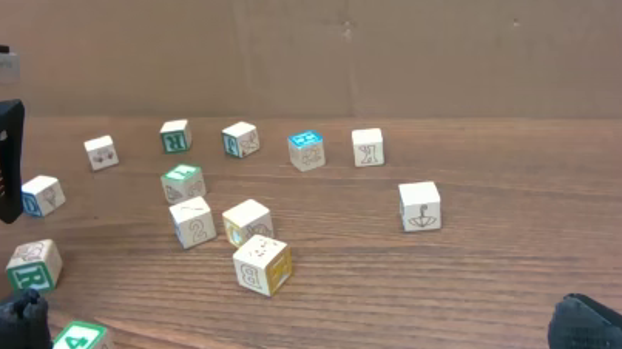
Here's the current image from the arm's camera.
Distance, point 621,297 to point 468,124?
[A] 0.514 metres
[B] 0.293 metres
[C] 0.902 metres
[D] 1.585 metres
[B] 0.293 metres
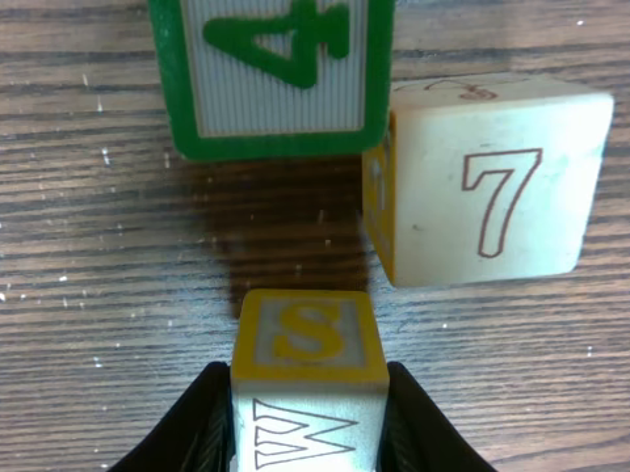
Distance, point 246,409 to point 91,29?
[A] 0.139 metres
[B] 0.077 metres
[B] 0.077 metres
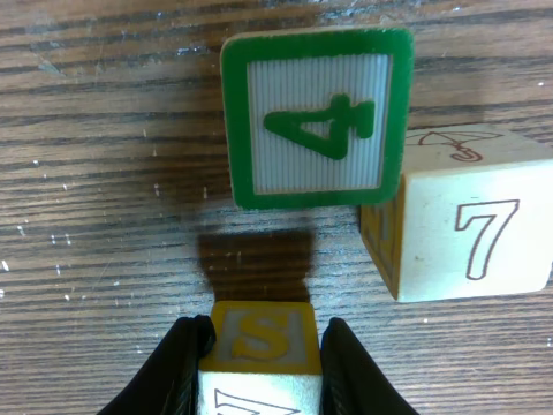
Distance, point 202,369 to point 387,306?
[A] 0.098 metres
[B] 0.061 metres
[C] 0.257 metres
[D] 0.159 metres
[B] 0.061 metres
